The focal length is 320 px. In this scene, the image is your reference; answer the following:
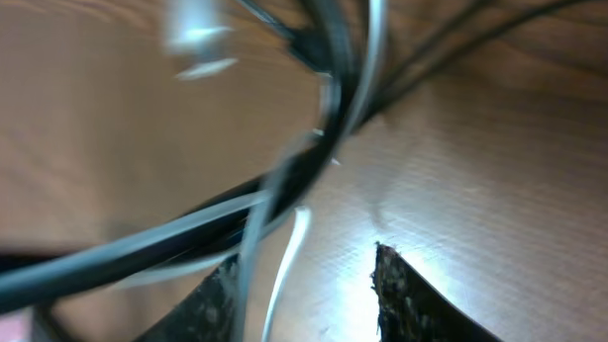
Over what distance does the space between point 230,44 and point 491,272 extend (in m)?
0.222

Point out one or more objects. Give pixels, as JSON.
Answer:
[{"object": "white cord", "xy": [286, 268]}]

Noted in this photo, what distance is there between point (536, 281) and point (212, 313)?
0.497 ft

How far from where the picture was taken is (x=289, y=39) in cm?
21.1

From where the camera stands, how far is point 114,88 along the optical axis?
32.5 cm

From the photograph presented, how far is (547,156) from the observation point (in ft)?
0.471

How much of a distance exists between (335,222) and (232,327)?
0.402 ft

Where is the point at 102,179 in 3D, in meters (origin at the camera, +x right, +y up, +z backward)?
(-0.220, -0.009, -0.347)

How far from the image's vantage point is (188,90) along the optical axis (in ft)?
0.871

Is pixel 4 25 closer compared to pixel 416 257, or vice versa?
pixel 416 257

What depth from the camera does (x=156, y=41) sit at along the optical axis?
0.284 meters

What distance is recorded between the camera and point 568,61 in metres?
0.138

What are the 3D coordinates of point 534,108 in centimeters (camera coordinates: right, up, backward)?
(10.5, 2.9, -14.5)

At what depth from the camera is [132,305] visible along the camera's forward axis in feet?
1.089

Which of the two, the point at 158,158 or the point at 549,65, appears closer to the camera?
the point at 549,65

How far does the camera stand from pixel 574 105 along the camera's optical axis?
0.138m

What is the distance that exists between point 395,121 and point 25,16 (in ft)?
1.741

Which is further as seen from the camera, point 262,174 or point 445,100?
point 262,174
